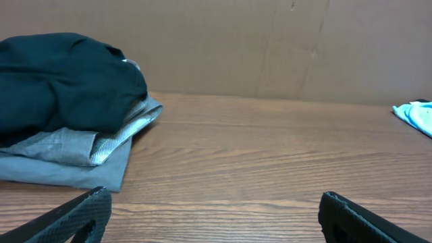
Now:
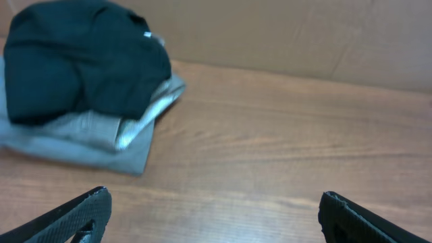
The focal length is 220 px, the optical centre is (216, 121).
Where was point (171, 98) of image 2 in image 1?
[148, 118]
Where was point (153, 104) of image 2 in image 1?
[130, 122]
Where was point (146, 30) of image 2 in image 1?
[123, 58]
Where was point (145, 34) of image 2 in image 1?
[121, 60]
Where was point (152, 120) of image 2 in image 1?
[130, 138]
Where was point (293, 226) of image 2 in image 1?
[281, 225]
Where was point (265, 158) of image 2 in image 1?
[246, 167]
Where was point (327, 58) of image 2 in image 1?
[292, 80]
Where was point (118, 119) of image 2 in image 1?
[93, 134]
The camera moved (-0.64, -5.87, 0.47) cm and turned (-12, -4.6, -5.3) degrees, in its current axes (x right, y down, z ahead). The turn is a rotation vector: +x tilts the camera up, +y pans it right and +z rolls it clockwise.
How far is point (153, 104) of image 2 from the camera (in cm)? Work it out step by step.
Same point in image 1: (130, 122)
Lens distortion: small
With the camera's turn undone = (130, 122) rotated by (12, 4.6, 5.3) degrees = (150, 69)
Parallax in y = 69 - 104 = -35 px
Pixels from centre = 69 - 121 = -52 px
Depth = (focal length · move down - pixels from centre · move ahead) / parallax = (220 · (-5.87) - (-52) · 0.47) / (-35) = (-1291.4 - (-24.44)) / (-35) = -1266.96 / (-35) = 36.2 cm
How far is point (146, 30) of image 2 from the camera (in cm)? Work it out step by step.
Same point in image 1: (123, 58)
Lens distortion: small
With the camera's turn undone = (123, 58) rotated by (12, 4.6, 5.3) degrees = (145, -1)
Parallax in y = -1 - 30 = -31 px
Pixels from centre = -1 - 121 = -122 px
Depth = (focal length · move down - pixels from centre · move ahead) / parallax = (220 · (-5.87) - (-122) · 0.47) / (-31) = (-1291.4 - (-57.34)) / (-31) = -1234.06 / (-31) = 39.8 cm
